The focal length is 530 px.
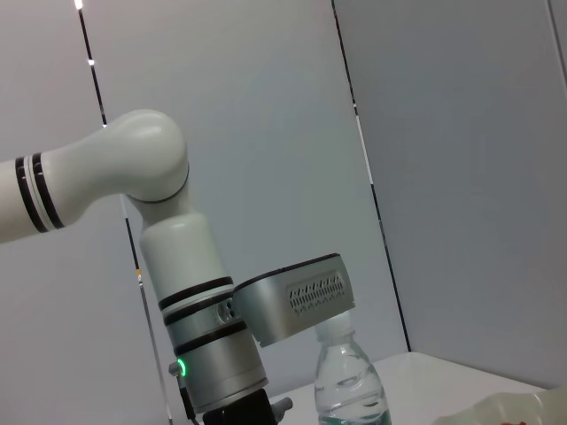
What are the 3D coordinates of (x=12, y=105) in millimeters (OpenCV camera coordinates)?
(-390, -152, 765)

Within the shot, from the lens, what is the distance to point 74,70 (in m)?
0.794

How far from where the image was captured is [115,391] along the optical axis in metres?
0.779

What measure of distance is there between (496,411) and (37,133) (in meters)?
0.682

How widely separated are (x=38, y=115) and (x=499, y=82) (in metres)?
0.619

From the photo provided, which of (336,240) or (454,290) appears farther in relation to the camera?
(336,240)

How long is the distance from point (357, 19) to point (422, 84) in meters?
0.191

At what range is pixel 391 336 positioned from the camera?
2.991 feet

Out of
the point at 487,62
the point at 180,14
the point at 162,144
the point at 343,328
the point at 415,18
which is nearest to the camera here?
the point at 162,144

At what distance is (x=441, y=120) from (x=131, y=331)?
533mm

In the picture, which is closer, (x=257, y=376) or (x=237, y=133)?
(x=257, y=376)

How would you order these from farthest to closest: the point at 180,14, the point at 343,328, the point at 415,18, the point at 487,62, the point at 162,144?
the point at 180,14
the point at 415,18
the point at 487,62
the point at 343,328
the point at 162,144

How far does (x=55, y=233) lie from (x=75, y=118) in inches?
6.69

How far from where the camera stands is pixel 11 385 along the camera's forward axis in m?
0.736

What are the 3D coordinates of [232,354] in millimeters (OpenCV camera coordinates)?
(-39, 98, 374)

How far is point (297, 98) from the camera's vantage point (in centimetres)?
89.2

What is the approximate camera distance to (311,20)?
0.911 meters

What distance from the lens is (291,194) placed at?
2.880 feet

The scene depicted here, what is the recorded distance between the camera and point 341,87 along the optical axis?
917 mm

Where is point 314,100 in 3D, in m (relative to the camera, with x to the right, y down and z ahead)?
(0.043, -0.190, 0.901)

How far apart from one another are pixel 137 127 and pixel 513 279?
50.2 centimetres

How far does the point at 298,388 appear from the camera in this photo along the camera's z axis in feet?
2.798

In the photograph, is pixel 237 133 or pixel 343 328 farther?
pixel 237 133
